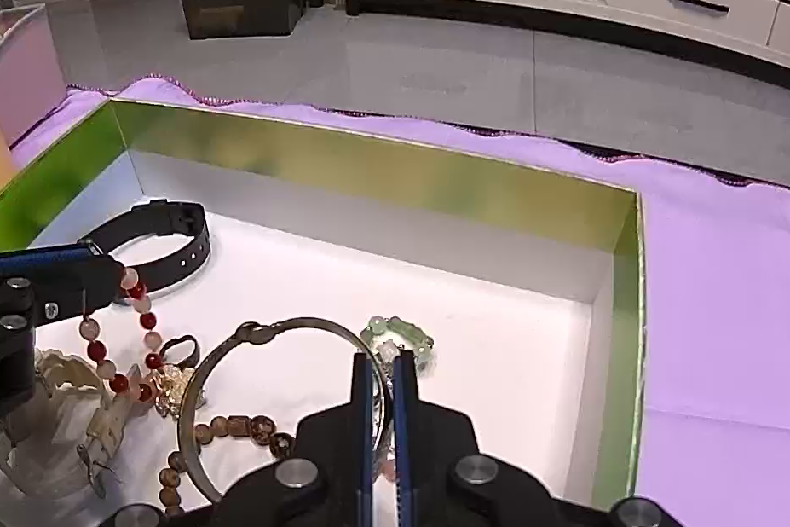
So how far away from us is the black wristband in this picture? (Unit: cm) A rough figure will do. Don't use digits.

Twenty-eight centimetres.

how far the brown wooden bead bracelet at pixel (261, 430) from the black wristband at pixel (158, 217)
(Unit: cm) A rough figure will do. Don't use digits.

Fourteen centimetres.

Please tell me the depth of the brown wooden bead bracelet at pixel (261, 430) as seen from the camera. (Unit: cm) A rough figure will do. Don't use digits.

Twenty centimetres.

